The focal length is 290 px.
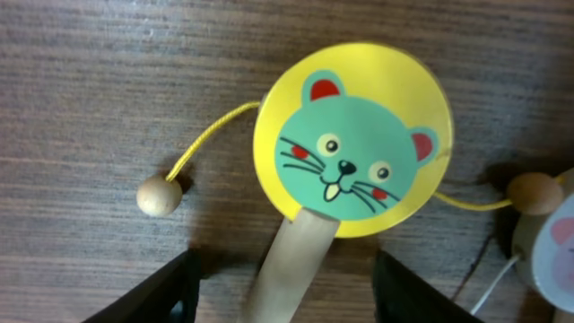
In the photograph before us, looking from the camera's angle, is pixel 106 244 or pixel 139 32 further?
pixel 106 244

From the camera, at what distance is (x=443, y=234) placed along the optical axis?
94 millimetres

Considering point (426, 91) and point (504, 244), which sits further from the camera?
point (504, 244)

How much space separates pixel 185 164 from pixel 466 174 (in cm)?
8.4

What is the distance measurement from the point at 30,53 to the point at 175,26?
0.129 feet

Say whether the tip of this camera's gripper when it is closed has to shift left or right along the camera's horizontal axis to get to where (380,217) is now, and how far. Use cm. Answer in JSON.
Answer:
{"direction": "right", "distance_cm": 2.6}

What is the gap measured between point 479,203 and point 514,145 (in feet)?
0.06

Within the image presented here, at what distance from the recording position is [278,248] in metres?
0.09

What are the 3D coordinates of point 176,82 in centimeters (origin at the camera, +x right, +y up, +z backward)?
(-3.0, 2.1, -7.8)

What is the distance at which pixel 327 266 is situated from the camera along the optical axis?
3.85 inches

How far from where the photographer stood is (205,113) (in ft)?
0.27

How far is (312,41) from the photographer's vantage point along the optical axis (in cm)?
7.4

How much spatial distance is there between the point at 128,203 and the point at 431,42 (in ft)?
0.32

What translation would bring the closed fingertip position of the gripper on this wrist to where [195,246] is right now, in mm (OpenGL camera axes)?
(-29, 6, 0)

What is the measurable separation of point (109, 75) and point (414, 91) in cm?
7.9

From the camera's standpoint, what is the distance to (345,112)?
7.1 cm

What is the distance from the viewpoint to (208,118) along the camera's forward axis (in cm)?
8.1

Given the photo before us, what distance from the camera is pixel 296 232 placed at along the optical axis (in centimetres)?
8.2

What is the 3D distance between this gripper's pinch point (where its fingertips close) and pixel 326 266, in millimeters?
15

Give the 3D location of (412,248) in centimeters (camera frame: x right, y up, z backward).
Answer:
(4.1, -2.9, -9.6)

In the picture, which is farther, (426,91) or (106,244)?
(106,244)

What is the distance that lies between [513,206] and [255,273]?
0.08m

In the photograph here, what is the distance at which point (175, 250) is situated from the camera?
0.315 feet

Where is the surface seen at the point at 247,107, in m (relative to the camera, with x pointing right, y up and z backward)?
(-0.011, 0.015, -0.078)
